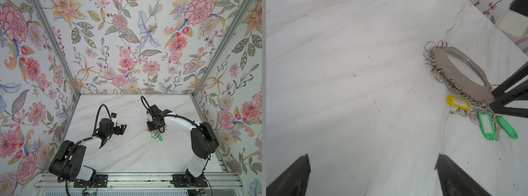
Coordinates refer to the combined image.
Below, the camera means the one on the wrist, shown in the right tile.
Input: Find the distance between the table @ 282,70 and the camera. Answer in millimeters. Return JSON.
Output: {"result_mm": 172}
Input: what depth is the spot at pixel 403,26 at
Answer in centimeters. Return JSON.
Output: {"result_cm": 33.9}
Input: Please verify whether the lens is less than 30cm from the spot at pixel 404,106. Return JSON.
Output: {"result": true}
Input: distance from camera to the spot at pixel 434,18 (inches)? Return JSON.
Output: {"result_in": 16.6}
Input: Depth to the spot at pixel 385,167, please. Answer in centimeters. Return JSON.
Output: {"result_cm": 18.4}
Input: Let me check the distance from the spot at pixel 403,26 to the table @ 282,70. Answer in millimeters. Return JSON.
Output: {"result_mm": 273}
